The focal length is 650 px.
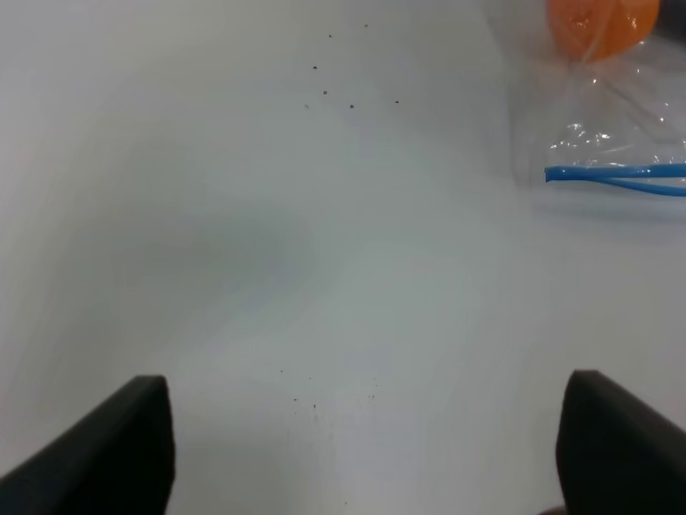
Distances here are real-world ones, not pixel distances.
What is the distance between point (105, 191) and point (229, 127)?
92 millimetres

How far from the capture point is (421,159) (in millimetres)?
442

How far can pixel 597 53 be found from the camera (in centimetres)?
46.8

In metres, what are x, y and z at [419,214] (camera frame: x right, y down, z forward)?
(0.051, -0.026, 0.430)

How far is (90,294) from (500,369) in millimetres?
257

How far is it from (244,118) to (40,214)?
0.15 m

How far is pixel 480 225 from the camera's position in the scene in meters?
0.43

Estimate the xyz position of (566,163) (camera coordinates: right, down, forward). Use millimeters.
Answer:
(153, -61, 445)

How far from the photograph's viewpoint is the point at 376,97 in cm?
45.5

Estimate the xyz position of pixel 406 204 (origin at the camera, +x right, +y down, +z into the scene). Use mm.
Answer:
(43, -33, 432)

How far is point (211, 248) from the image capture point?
41.8 centimetres

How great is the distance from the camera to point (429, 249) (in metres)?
0.42

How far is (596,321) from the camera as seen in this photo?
1.355 feet

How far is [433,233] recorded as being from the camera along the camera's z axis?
42.6 cm

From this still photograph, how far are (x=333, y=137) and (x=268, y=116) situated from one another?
0.156 ft

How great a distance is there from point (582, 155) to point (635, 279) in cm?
9.1

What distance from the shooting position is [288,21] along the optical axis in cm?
47.3
